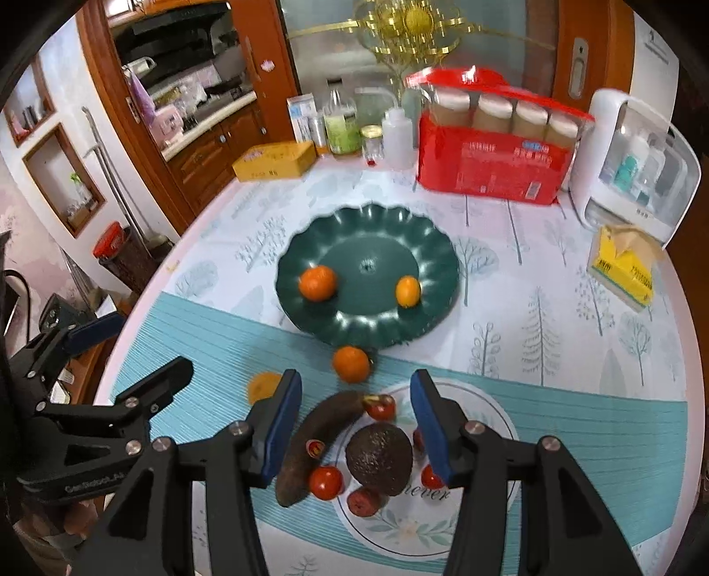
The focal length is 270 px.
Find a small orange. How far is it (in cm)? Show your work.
Location: (318, 282)
Endpoints: (298, 283), (336, 283)
Span in the image = 336 - 298 = 38 px
Physical span ≈ 4.7 cm
Distance from the camera = focal length · physical span / span in the image = 270 · 4.7 / 38 = 33.4 cm
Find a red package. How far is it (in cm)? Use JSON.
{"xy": [464, 158], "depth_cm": 36.4}
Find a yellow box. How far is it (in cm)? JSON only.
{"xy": [282, 158], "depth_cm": 50.8}
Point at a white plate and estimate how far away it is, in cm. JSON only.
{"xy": [414, 528], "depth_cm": 19.5}
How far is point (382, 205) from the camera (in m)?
0.403
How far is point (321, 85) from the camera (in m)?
0.489
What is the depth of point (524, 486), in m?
0.061
